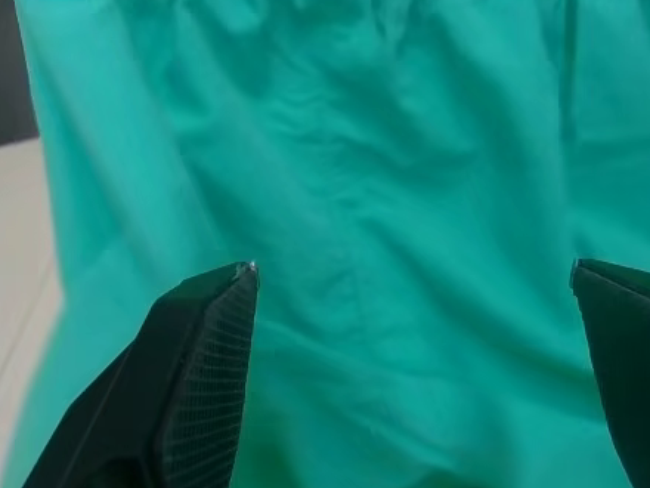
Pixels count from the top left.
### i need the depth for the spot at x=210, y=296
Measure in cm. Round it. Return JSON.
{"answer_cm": 8}

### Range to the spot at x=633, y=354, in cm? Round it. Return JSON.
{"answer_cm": 8}

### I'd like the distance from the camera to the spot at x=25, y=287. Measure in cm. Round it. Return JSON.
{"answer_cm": 40}

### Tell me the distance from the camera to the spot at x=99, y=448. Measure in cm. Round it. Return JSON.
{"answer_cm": 6}

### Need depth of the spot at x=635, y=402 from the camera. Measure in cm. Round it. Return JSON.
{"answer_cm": 8}

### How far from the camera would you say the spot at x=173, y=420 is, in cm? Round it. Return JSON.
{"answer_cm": 7}

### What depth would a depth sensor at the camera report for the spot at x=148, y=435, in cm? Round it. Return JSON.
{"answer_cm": 6}

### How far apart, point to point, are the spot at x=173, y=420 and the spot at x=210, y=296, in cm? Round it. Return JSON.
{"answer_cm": 2}

